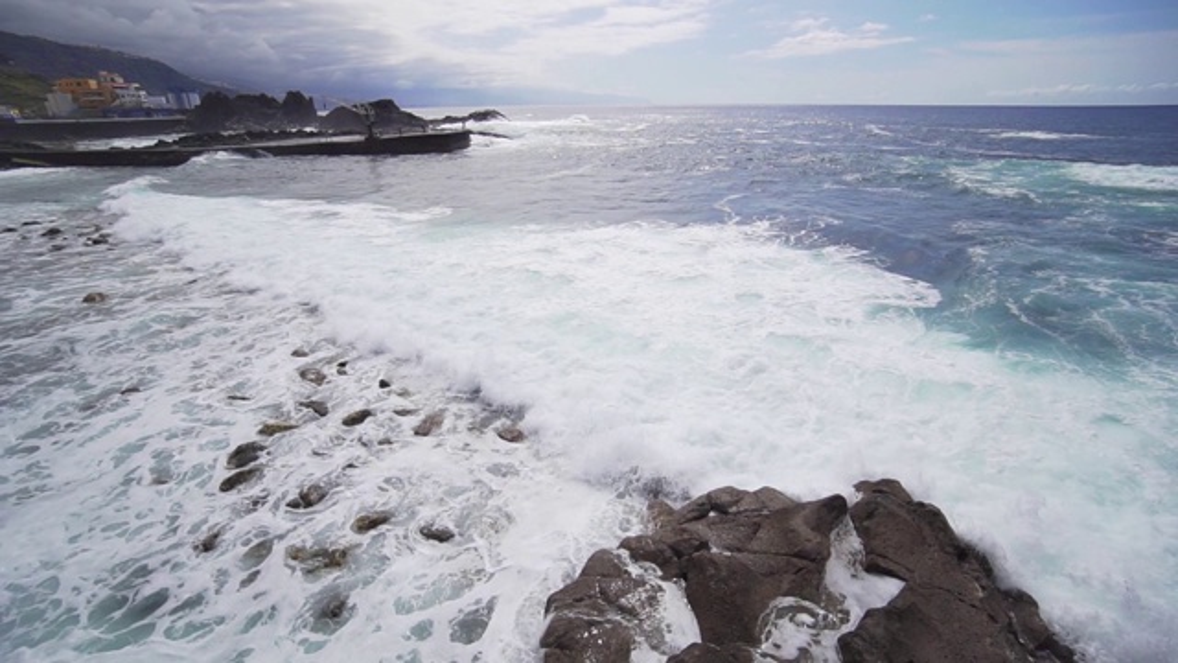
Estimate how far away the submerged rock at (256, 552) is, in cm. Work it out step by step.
Edges: (241, 568), (273, 539)
Physical size ≈ 41.2 cm
Size in the image = √((273 − 241)² + (568 − 539)²) = 43 px
Focal length ≈ 510 px
Depth = focal length × physical size / size in the image = 510 × 41.2 / 43 = 488.7 cm
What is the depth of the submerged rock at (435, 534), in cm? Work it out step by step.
Edges: (419, 530), (455, 536)
Physical size ≈ 35.9 cm
Size in the image = √((455 − 419)² + (536 − 530)²) = 36 px
Depth = focal length × physical size / size in the image = 510 × 35.9 / 36 = 508.6 cm
